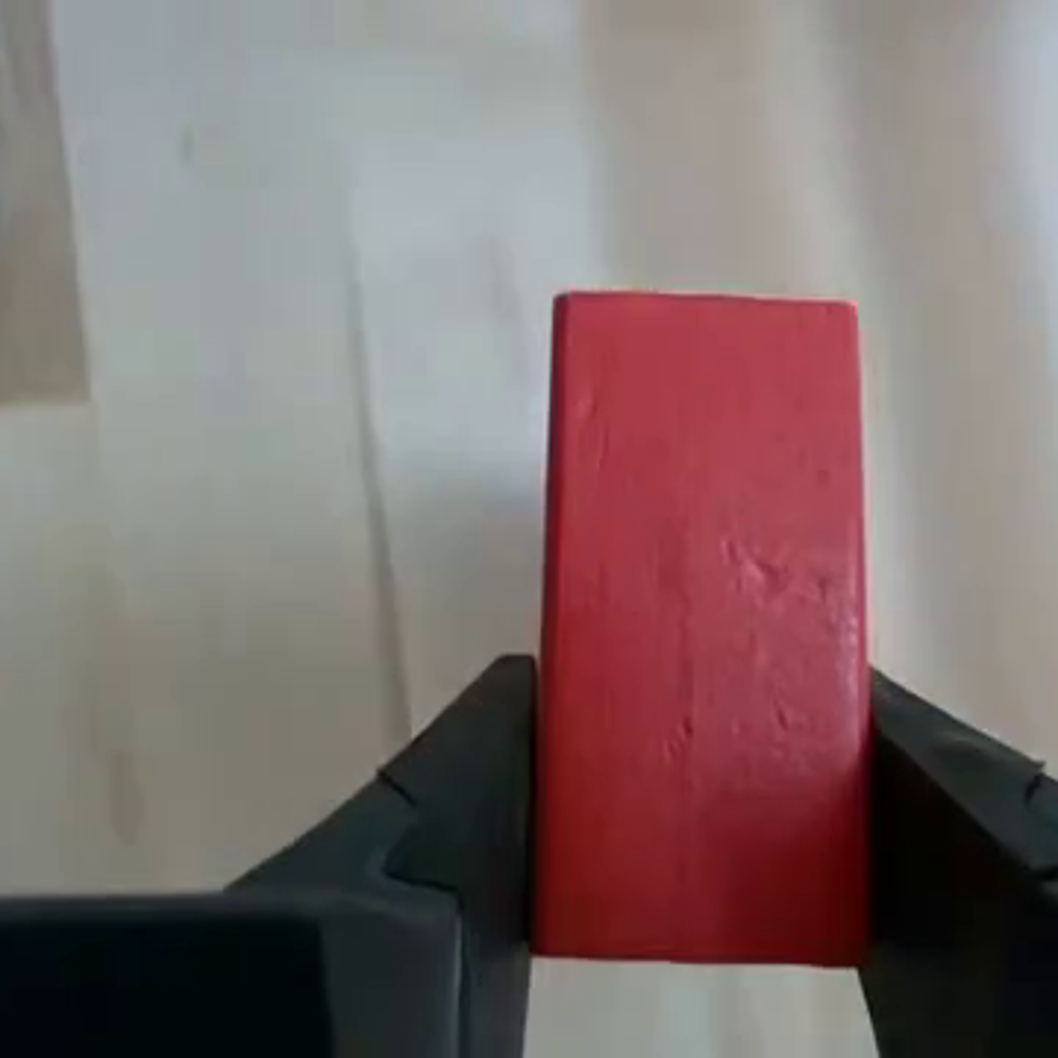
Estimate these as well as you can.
If the camera pans steadily, which direction, right or left, keeps the oblong red block near (703,715) in view the longest?

right

When the oblong red block near (703,715) is dragged toward the photo's centre, which side of it trails, right or left?

right

